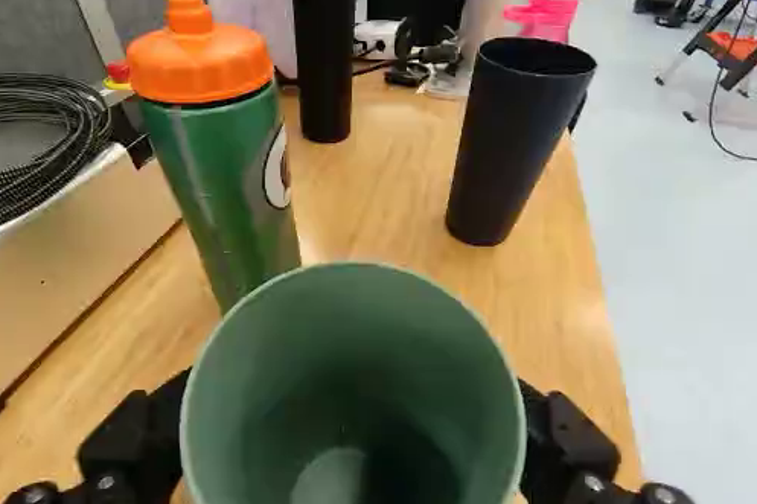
A rangefinder aimed at the dark tumbler accidentally measured the green cup instead. Is the resulting reading for the dark tumbler too high or too low?
A: too high B: too low
Answer: B
If a gripper meant to grasp the leftmost of the green cup or the dark tumbler in the image slipped onto the other one, which did it end up grasping?
A: the green cup B: the dark tumbler
Answer: B
To move the dark tumbler toward the frame edge it is already nearest, should the wrist yaw right or left?
A: left B: right
Answer: A
Suppose both were swapped for identical balls at the same spots. Which ball would appear larger, the black flask or the dark tumbler?
A: the black flask B: the dark tumbler
Answer: B
